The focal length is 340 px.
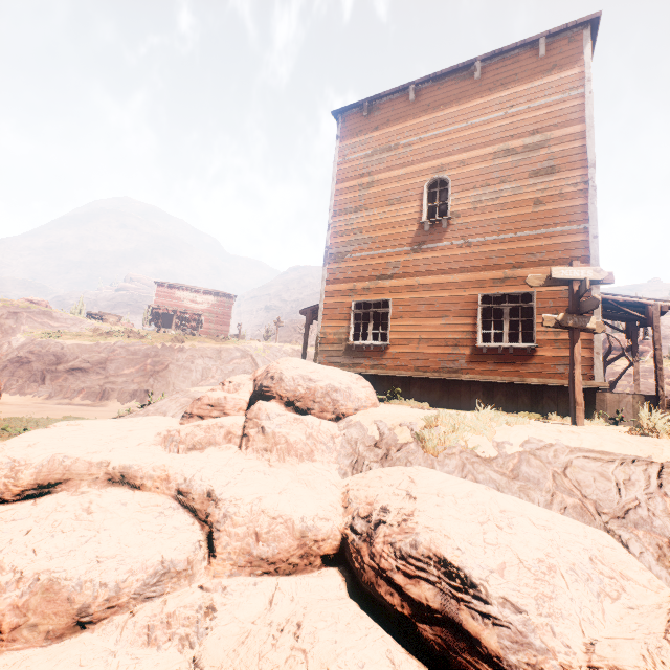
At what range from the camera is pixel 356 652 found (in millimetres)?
2305

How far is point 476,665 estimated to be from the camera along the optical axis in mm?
2188

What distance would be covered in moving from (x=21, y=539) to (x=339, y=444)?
145 inches

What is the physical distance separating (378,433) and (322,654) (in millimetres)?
3063

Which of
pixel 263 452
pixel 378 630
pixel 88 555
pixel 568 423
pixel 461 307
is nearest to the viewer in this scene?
pixel 378 630

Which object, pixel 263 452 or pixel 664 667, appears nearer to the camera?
pixel 664 667

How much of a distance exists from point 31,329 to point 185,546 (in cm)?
3754

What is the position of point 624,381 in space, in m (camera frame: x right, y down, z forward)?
(20.35, 3.27, 23.55)

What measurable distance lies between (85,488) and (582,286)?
338 inches

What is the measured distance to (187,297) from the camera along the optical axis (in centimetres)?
4522

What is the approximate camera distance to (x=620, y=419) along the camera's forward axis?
8.80m

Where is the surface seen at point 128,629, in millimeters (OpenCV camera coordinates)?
(-1649, 2350, 2672)

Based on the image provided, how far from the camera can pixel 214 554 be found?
3.30m

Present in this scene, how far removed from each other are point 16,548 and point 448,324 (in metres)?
9.49

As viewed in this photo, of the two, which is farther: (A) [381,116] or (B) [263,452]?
(A) [381,116]

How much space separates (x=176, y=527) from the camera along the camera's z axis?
139 inches

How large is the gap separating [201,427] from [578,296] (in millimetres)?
7550

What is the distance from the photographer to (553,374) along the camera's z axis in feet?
27.5

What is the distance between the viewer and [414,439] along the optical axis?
4.78m

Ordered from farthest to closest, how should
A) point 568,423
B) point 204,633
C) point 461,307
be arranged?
point 461,307 → point 568,423 → point 204,633

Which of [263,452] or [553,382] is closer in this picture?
[263,452]

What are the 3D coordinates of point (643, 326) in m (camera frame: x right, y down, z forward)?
(10.61, -0.31, 11.52)

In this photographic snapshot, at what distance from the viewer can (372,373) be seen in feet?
34.8
